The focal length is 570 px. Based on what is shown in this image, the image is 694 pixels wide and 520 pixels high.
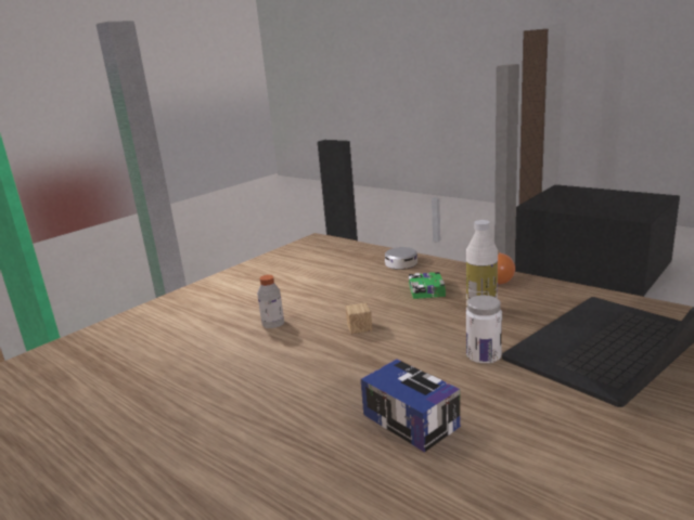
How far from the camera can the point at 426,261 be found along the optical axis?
4.960 feet

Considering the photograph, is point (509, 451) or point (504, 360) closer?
point (509, 451)

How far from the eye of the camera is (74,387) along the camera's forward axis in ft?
3.477

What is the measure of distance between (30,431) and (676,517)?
3.117 feet

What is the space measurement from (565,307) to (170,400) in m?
0.810

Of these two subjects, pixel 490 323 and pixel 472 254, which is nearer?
pixel 490 323

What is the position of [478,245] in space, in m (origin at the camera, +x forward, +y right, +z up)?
(1.135, 0.263, 0.029)

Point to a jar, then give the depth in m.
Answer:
(484, 329), 0.987 m

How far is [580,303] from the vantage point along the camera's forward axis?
1182 mm

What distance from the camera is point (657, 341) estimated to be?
1.017 m

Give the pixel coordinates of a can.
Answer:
(400, 258)

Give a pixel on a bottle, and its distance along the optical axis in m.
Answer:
(270, 302), 1.200 m

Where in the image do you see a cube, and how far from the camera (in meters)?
(359, 317), 1.155 meters

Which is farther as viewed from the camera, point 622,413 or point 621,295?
point 621,295

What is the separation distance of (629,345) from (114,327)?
106.6cm

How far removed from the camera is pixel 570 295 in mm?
1252

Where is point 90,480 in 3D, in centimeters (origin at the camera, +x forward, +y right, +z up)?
(81.6, -36.8, -31.7)

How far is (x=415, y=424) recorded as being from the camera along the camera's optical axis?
31.82 inches

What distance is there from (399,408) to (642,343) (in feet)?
1.621

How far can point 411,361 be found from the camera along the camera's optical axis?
104.8 centimetres

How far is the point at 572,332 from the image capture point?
1076 millimetres
